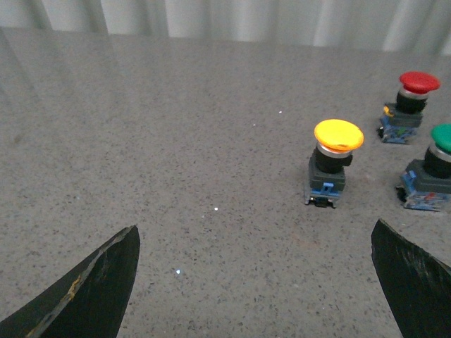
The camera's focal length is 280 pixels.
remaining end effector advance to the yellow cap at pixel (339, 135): 131 mm
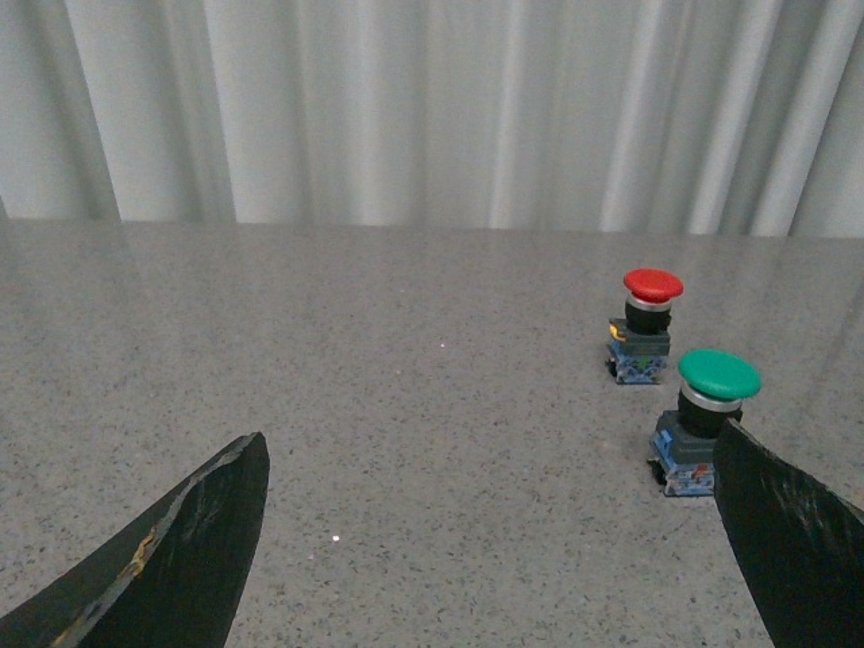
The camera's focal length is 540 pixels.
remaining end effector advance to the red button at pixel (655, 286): 242 mm
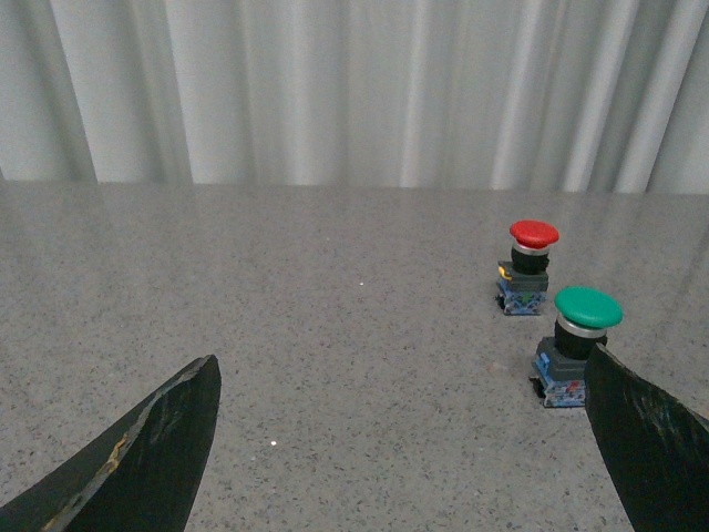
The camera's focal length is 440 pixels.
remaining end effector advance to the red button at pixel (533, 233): 243 mm
